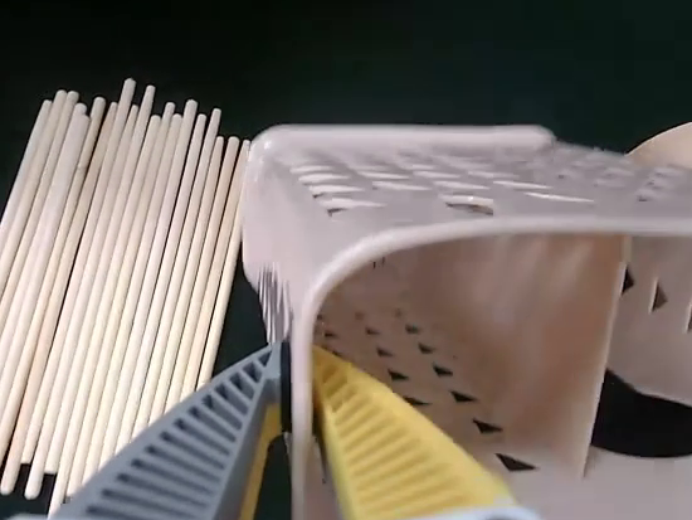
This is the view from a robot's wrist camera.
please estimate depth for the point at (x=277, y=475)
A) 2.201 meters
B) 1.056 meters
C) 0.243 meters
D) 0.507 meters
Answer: C)
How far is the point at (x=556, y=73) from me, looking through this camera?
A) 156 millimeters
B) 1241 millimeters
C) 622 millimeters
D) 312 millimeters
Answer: D)
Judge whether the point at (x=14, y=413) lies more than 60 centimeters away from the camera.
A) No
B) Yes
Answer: A)
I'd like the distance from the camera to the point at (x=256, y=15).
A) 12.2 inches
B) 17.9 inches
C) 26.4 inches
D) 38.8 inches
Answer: A)
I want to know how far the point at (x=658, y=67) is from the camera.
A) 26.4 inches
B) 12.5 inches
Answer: B)
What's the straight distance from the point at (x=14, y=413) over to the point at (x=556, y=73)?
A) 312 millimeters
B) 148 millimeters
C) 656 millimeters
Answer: A)
